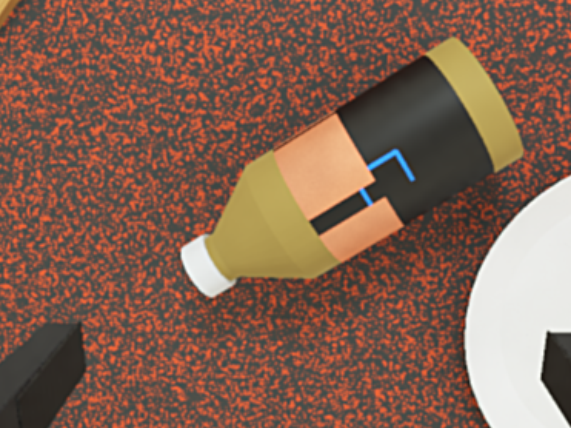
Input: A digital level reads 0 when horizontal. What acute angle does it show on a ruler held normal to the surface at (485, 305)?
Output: 57 deg.
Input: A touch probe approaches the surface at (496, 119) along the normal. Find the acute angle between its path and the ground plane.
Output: 75 deg.
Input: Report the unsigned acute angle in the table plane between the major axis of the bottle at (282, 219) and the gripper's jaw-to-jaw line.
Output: 33 deg.
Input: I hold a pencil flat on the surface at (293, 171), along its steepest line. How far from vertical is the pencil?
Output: 56 deg.
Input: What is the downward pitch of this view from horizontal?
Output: 80 deg.
